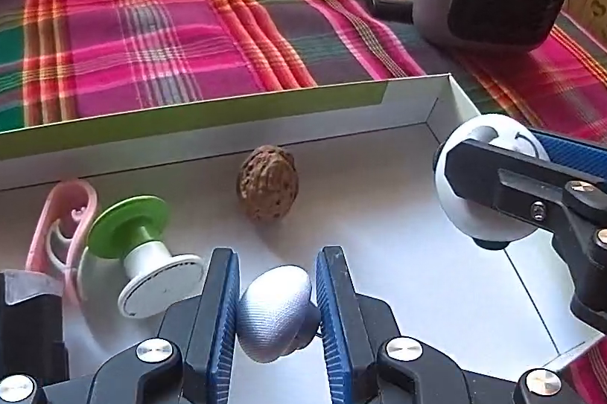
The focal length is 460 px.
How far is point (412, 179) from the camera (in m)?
0.215
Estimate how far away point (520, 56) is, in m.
0.313
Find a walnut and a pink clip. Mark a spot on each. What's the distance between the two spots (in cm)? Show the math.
Walnut: at (266, 184), depth ≈ 17.3 cm
Pink clip: at (71, 204), depth ≈ 16.5 cm
Offset across the image ≈ 7.6 cm
Depth offset = 17.3 − 16.5 = 0.8 cm
Distance = √(offset across the image² + depth offset²) = √(7.6² + 0.8²) = 7.6 cm
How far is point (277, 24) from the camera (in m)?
0.291
